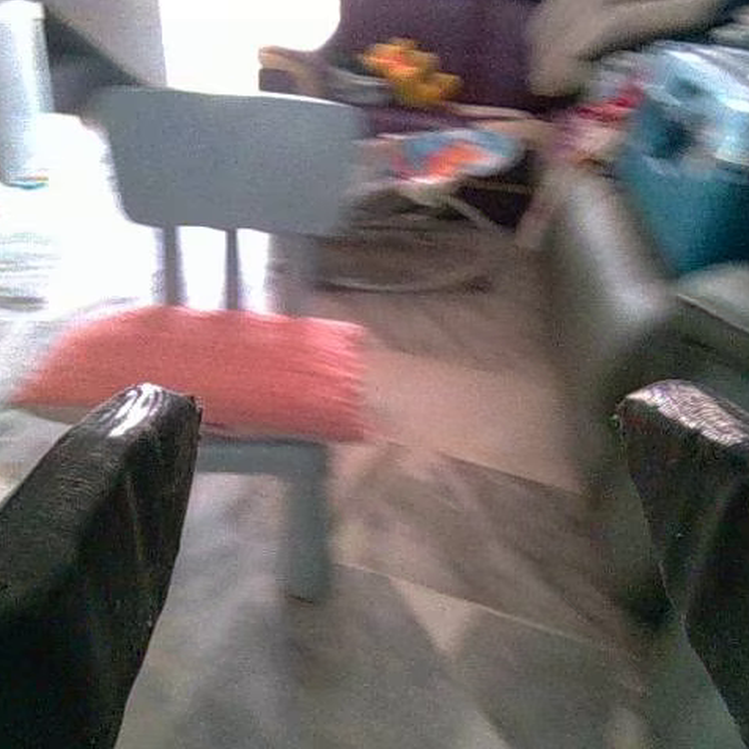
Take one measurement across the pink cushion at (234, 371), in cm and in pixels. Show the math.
Real size ≈ 41.0 cm
Edges: (45, 357), (361, 382)
Size in pixels = sqrt((361 - 45)^2 + (382 - 357)^2) = 317 px
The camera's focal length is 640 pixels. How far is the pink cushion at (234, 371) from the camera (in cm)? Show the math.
Distance = focal length * real size / size in pixels = 640 * 41.0 / 317 = 82.8 cm
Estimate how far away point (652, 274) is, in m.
0.962
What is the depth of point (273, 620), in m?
0.920
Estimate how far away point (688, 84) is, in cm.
105.2
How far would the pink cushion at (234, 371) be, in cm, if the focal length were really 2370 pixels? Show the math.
Distance = focal length * real size / size in pixels = 2370 * 41.0 / 317 = 306.5 cm
